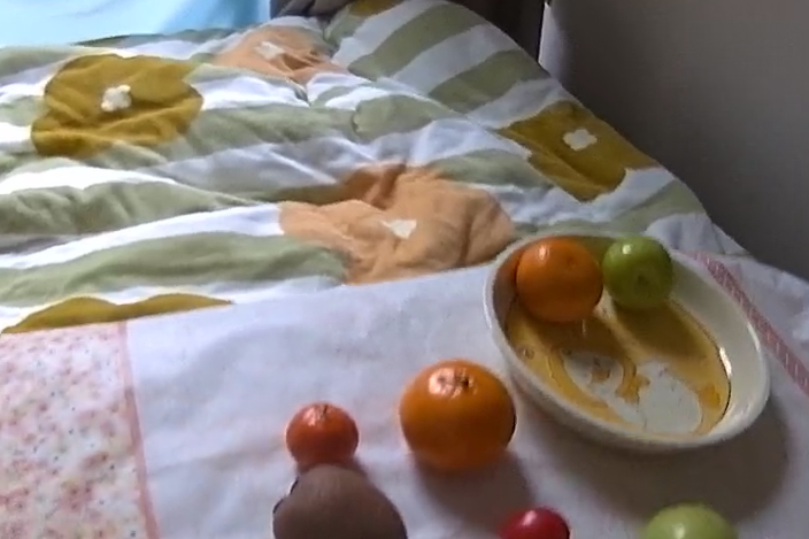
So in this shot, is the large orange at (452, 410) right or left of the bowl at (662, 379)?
Left

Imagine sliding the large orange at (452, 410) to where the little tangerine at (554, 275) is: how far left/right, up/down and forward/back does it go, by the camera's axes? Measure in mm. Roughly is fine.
77 mm to the right, 79 mm up and 84 mm forward

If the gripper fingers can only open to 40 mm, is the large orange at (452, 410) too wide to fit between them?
Yep

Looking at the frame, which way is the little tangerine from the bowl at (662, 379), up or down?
Up

